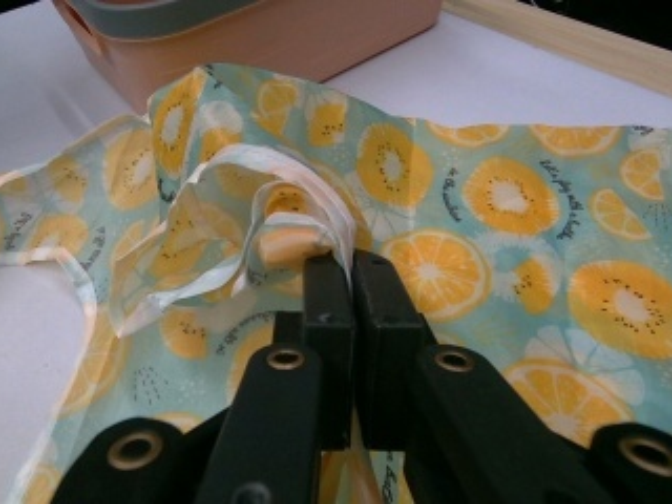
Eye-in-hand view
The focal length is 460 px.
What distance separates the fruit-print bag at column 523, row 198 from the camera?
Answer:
Approximately 24.1 centimeters.
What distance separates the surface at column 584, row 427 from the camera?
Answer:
Approximately 17.3 centimeters.
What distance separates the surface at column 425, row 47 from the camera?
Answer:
Approximately 34.8 centimeters.
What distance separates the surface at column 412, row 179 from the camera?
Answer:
Approximately 25.0 centimeters.
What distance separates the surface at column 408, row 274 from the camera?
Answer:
Approximately 21.6 centimeters.
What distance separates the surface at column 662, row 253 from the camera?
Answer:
Approximately 22.0 centimeters.
